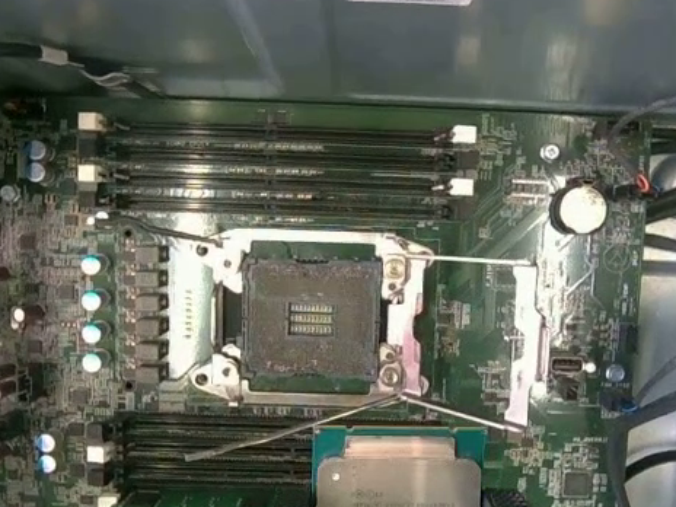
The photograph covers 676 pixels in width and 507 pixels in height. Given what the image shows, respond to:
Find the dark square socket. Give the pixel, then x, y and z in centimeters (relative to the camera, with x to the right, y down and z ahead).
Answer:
(311, 319), at (-1.1, 2.9, 24.9)

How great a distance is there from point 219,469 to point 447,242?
0.469 feet

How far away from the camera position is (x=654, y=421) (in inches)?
10.37

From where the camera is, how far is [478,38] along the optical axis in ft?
0.550

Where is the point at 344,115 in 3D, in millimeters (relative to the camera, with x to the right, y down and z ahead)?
(3, -58, 248)

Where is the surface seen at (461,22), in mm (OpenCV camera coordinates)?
(33, -62, 157)

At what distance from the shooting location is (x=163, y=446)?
0.830ft

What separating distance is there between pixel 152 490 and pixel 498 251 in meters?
0.186

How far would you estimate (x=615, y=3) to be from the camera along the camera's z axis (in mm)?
136

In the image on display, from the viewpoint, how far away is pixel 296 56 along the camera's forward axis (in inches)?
7.56

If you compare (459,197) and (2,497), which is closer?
(459,197)

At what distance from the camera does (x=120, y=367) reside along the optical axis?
0.838 feet

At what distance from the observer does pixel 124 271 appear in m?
0.254

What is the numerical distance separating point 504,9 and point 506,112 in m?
0.106

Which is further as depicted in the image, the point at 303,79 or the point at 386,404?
the point at 386,404

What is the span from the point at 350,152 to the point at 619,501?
195 mm

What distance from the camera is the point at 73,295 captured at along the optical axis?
254 mm
